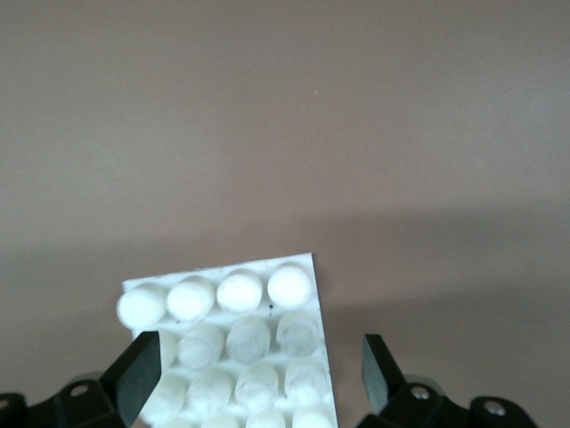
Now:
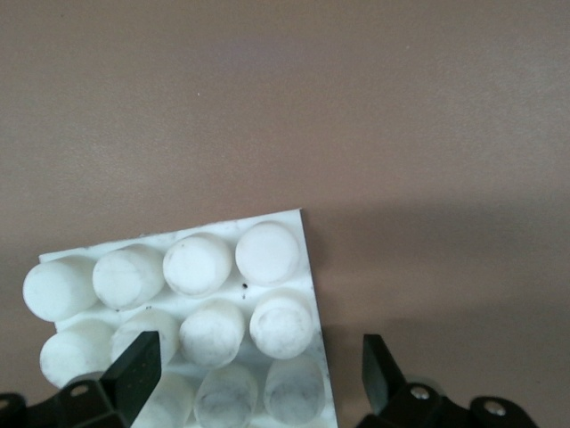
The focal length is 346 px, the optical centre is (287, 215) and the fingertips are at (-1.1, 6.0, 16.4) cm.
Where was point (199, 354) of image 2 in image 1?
[241, 355]
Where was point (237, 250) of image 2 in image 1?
[269, 283]
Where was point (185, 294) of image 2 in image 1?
[232, 313]
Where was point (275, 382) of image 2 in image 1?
[292, 375]
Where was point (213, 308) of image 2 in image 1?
[250, 323]
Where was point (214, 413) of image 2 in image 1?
[250, 396]
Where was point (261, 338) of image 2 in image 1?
[284, 345]
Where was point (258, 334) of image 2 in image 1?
[282, 342]
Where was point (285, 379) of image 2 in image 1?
[299, 373]
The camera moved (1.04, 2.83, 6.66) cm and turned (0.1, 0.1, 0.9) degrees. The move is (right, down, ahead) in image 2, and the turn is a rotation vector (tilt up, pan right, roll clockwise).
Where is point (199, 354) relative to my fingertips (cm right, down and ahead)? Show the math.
In image 1: (241, 355)
Lens distortion: small
With the camera's turn undone = (241, 355) rotated by (-0.1, -0.1, -0.9) degrees = (243, 356)
Disparity in x = 243 - 199 = 44 px
Pixels from centre = 243 - 287 = -44 px
Depth = (focal length · move right - pixels from centre · move ahead) / disparity = (346 · 1.04 - (-44) · 6.66) / 44 = (359.84 - (-293.04)) / 44 = 652.88 / 44 = 14.8 cm
Right of the camera = (x - centre x) · depth / focal length = (199 - 287) · 14.8 / 346 = -3.8 cm
Down from the camera = (y - centre y) · depth / focal length = (354 - 215) · 14.8 / 346 = 5.9 cm
From the fingertips = (right, down, depth) - fingertips = (-3.8, 5.9, 14.8) - (-1.1, 6.0, 16.4) = (-2.7, -0.1, -1.6) cm
Would the fingertips close on that exact spot? maybe
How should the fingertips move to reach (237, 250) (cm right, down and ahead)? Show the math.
In image 1: (269, 283)
Lens distortion: small
With the camera's turn undone = (269, 283) rotated by (-0.1, -0.1, -0.9) degrees = (269, 284)
Disparity in y = 284 - 250 = 34 px
Pixels from centre = 284 - 215 = 69 px
Depth = (focal length · move down - pixels from centre · move ahead) / disparity = (346 · 2.83 - 69 · 6.66) / 34 = (979.18 - 459.54) / 34 = 519.64 / 34 = 15.3 cm
Right of the camera = (x - centre x) · depth / focal length = (237 - 287) · 15.3 / 346 = -2.2 cm
Down from the camera = (y - centre y) · depth / focal length = (250 - 215) · 15.3 / 346 = 1.5 cm
From the fingertips = (right, down, depth) - fingertips = (-2.2, 1.5, 15.3) - (-1.1, 6.0, 16.4) = (-1.1, -4.5, -1.1) cm
Would the fingertips close on that exact spot? no
